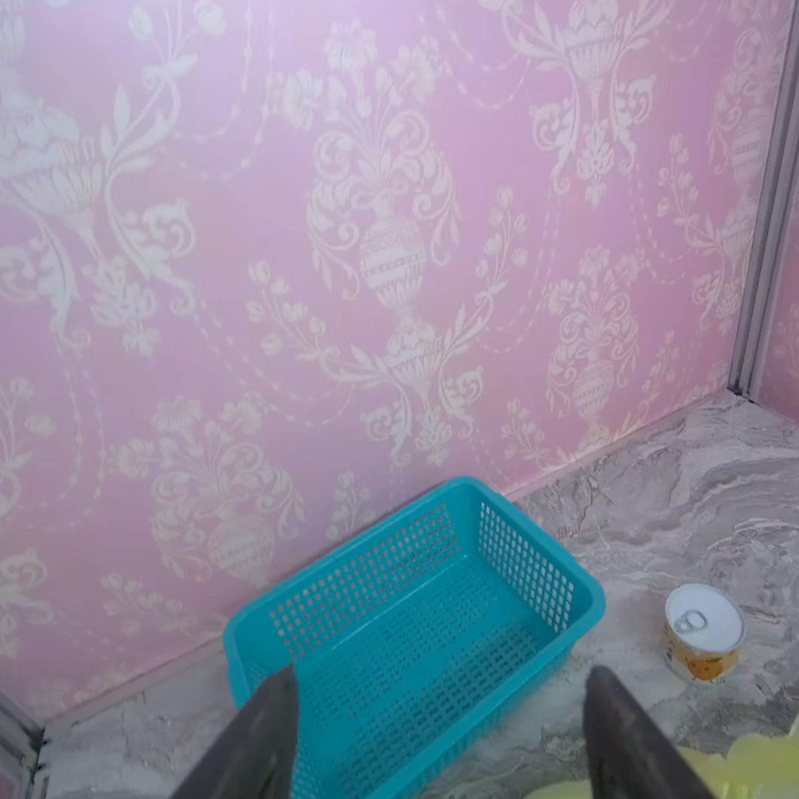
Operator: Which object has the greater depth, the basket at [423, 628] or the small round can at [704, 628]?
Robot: the basket
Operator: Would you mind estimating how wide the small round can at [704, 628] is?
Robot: 7.7 centimeters
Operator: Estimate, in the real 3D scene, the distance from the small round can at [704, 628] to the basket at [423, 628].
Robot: 31.8 centimeters
